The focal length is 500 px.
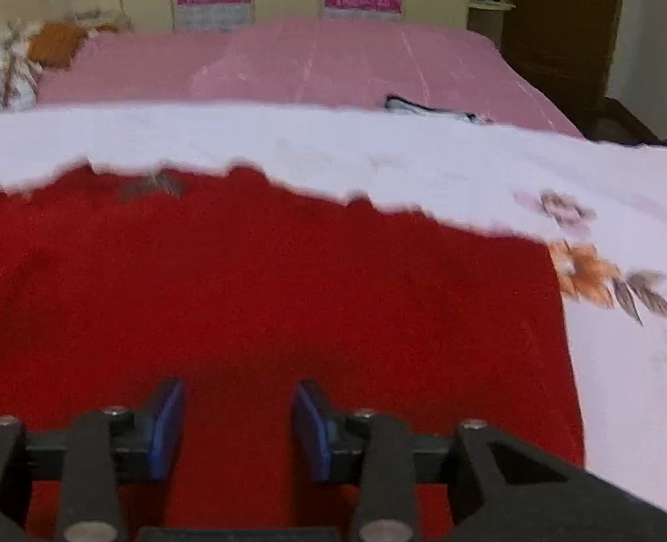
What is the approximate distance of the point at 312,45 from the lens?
4.712 ft

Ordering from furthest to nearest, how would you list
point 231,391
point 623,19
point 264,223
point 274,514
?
point 623,19 → point 264,223 → point 231,391 → point 274,514

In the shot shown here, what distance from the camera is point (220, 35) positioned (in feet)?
5.673

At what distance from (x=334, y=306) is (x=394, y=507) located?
14.3 cm

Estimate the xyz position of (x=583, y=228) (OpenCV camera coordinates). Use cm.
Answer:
(17.2, -2.8, 31.1)

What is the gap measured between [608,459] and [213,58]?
1.585 m

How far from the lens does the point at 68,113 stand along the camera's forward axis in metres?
0.421

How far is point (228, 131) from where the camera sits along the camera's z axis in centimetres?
38.2

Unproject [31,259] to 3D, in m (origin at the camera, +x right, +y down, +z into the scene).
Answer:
(-0.145, -0.006, 0.211)

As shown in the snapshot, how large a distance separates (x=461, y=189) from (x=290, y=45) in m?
1.292

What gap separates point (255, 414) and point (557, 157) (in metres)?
0.352

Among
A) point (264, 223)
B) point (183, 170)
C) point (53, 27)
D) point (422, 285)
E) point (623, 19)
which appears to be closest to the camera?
point (422, 285)

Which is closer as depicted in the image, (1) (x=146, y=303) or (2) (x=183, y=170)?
(1) (x=146, y=303)

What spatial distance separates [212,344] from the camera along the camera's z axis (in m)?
0.175

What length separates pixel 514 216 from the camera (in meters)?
0.316

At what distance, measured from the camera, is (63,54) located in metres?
1.557

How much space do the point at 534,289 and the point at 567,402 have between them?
6.6 centimetres

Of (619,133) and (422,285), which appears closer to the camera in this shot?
(422,285)

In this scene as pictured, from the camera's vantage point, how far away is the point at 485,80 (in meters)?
1.276

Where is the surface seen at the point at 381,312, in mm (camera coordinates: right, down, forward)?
(20, 17, 212)

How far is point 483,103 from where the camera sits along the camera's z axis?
111.7 cm

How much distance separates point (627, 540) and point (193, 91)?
1237 millimetres

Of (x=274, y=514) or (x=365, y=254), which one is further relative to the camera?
(x=365, y=254)
